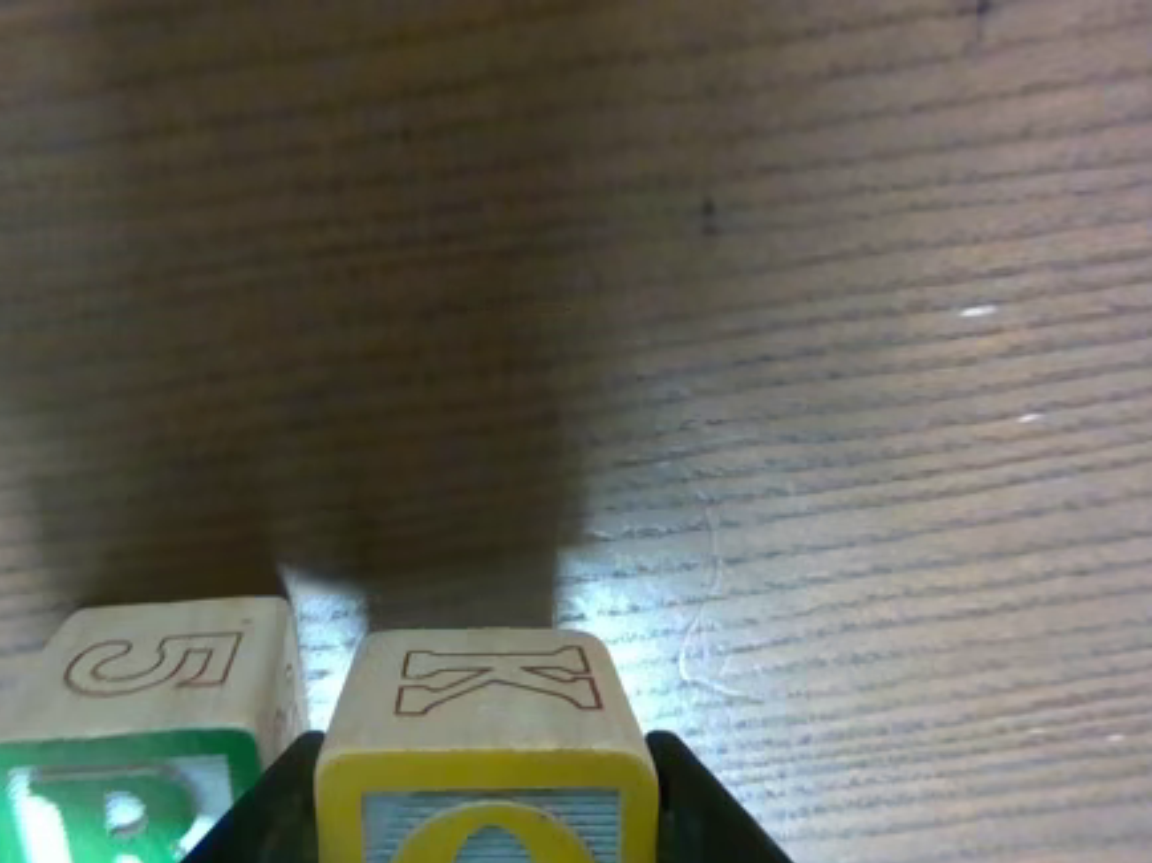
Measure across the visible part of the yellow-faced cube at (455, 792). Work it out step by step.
Actual size ≈ 2.9 cm
Opposite edges: (317, 792), (656, 792)
Size in the image = 656 - 317 = 339 px
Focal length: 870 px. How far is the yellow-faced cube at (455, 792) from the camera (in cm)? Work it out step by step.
Depth = focal length * actual size / size in the image = 870 * 2.9 / 339 = 7.4 cm
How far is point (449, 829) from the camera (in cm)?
7.4
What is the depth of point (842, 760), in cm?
13.1
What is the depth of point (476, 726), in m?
0.078
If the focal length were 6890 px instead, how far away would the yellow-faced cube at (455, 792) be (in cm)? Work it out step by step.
Depth = focal length * actual size / size in the image = 6890 * 2.9 / 339 = 58.9 cm
